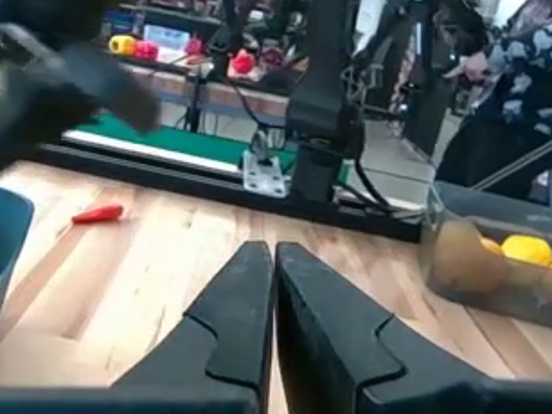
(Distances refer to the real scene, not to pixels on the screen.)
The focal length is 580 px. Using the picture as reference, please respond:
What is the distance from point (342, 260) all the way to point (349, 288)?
1.745 ft

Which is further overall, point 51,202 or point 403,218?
point 403,218

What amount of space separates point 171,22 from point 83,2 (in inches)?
106.04

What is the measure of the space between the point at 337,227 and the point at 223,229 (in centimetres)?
15.5

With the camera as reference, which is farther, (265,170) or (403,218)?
(265,170)

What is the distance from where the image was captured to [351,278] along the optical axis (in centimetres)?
57.2

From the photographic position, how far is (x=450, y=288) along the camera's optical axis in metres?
0.572

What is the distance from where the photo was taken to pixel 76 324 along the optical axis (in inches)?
15.09

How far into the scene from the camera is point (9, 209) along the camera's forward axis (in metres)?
0.355

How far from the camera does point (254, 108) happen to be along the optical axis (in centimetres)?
175.6

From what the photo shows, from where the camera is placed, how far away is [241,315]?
0.074m

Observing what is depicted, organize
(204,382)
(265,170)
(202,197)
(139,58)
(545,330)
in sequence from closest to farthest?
(204,382)
(545,330)
(202,197)
(265,170)
(139,58)

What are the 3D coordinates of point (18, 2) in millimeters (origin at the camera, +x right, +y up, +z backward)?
(-129, 102, -276)

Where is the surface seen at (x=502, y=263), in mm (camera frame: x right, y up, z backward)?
(205, -51, -556)

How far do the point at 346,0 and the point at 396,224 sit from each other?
27.1cm

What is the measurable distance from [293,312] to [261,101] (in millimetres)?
1704

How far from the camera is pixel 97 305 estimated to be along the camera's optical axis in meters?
0.412

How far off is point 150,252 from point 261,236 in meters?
0.143

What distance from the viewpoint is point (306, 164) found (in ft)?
2.285

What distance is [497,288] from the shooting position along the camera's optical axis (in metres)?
0.563

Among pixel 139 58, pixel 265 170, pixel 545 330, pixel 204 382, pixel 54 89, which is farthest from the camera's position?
pixel 139 58

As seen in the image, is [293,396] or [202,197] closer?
[293,396]

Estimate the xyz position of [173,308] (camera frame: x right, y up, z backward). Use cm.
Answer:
(-7.7, -7.5, -43.3)
